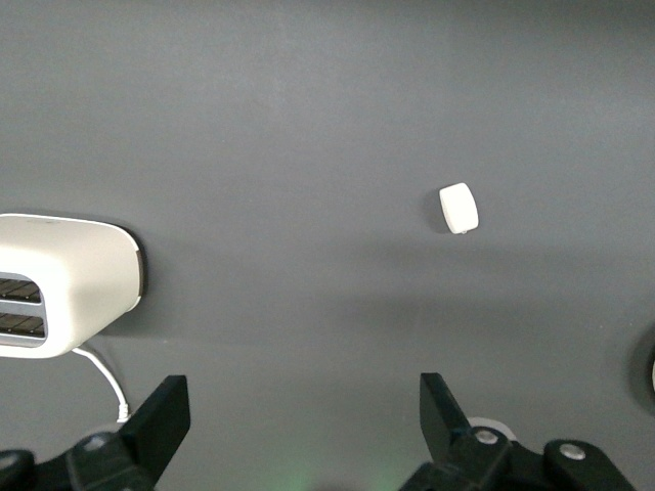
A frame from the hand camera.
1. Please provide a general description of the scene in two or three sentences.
The photo shows a plain surface with a toaster partly visible at the left edge and its cord trailing below it. A small, rounded object lies on its own towards the upper right, and parts of other objects are visible at the right and bottom edges. Two dark gripper fingers extend into the view from the bottom.
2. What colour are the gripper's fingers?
Black
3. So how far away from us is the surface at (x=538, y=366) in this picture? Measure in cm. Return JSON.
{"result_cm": 58.2}
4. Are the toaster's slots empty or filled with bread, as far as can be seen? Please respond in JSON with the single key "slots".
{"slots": "empty"}
